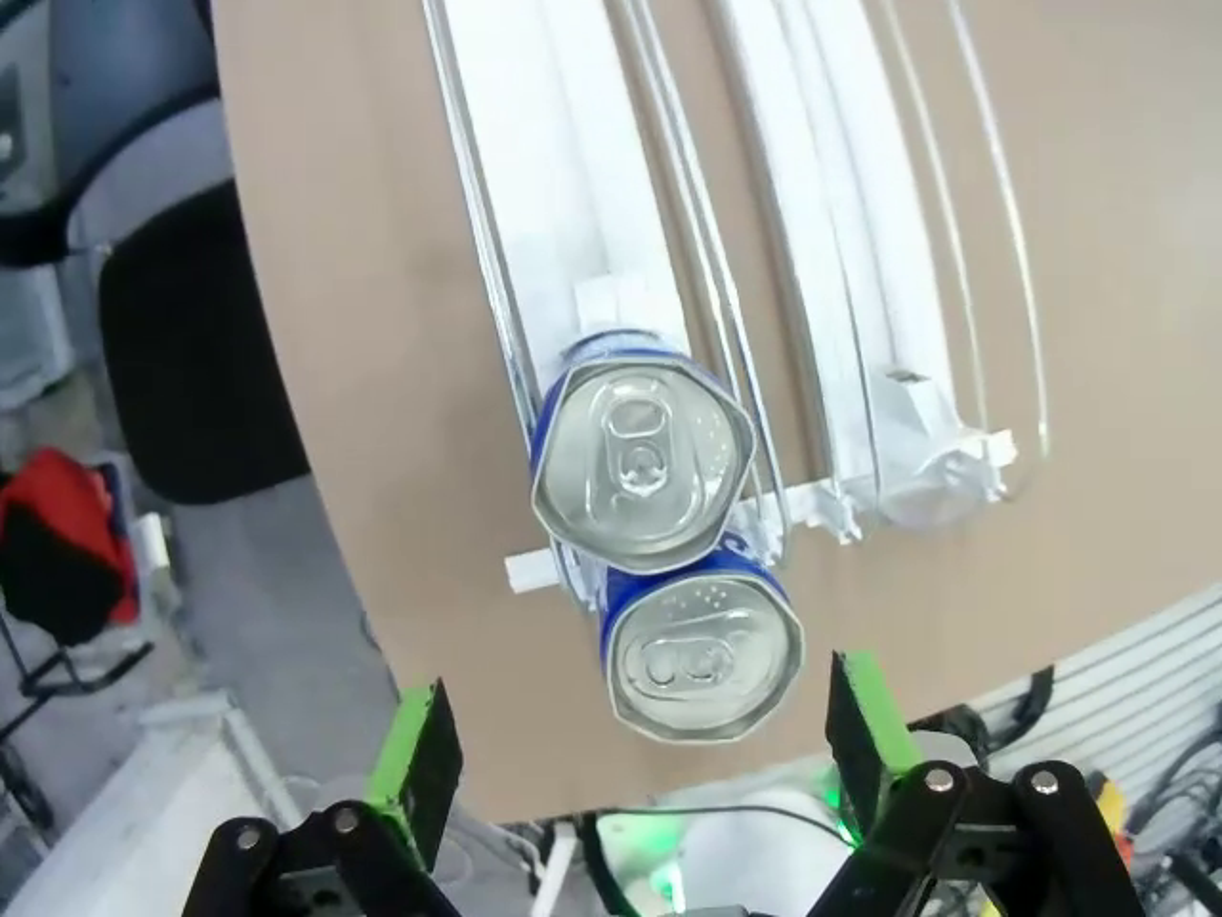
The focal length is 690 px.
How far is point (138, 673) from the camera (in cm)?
134.3
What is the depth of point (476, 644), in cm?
32.2
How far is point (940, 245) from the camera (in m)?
0.28
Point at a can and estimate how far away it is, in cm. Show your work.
Pixel: (642, 447)
Edge pixels: (592, 555), (683, 355)
Size in pixels = sqrt((683 - 592)^2 + (555 - 355)^2) = 220 px
True size ≈ 5.1 cm
Depth = focal length * true size / size in pixels = 690 * 5.1 / 220 = 16.0 cm
